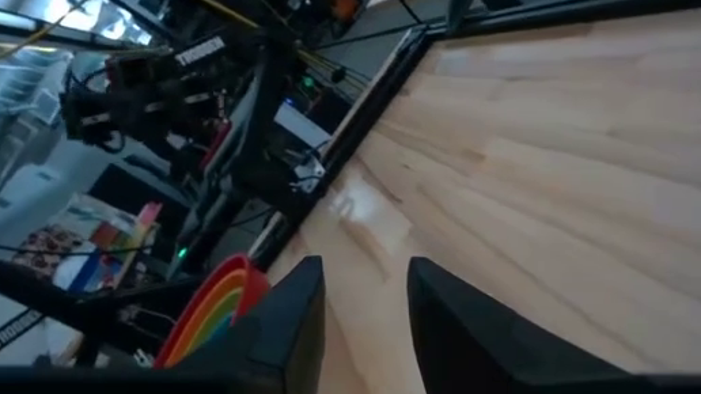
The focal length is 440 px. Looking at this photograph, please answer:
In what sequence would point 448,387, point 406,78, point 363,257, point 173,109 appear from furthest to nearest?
point 406,78
point 173,109
point 363,257
point 448,387

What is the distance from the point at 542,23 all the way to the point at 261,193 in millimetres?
474

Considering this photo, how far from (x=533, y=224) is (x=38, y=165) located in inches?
199.38

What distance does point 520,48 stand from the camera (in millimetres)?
491

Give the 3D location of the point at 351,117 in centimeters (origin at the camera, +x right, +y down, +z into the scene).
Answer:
(0.0, -14.5, 80.3)

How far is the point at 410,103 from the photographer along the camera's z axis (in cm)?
67.4

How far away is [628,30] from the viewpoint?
0.363m

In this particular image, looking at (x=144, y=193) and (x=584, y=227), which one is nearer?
(x=584, y=227)

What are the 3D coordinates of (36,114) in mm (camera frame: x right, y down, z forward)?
(-3188, -832, 4219)

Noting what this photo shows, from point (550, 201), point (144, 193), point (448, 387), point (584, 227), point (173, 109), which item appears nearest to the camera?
point (448, 387)

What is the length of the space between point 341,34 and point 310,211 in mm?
5490

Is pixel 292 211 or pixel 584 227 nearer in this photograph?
pixel 584 227

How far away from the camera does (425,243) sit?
42.8 cm

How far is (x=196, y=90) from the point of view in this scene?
2.035 ft

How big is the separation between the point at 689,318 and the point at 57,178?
5.094m

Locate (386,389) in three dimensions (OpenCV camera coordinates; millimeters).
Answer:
(28, 155, 357)

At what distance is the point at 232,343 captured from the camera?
0.061 meters

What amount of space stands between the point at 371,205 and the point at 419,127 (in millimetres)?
125

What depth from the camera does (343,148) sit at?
762 millimetres

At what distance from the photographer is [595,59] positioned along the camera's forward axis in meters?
0.377

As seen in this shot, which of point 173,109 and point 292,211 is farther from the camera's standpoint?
point 292,211

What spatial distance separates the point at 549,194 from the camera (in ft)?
1.090

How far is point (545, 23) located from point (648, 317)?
35.0cm
